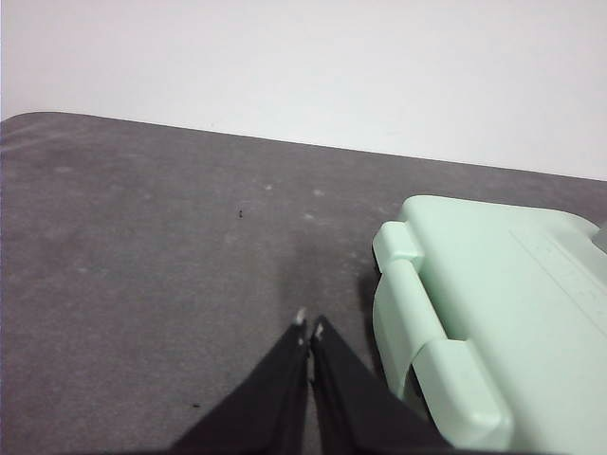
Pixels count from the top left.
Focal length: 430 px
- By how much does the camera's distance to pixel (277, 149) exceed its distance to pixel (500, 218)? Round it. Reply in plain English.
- The gap is 33cm.
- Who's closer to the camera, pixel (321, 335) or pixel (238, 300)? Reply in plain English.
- Pixel (321, 335).
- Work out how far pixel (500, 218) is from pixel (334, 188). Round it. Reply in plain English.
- Around 26cm, point to point.
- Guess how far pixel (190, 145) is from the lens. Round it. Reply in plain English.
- Roughly 62cm from the viewpoint.
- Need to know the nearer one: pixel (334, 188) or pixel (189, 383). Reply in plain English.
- Pixel (189, 383) sits closer.
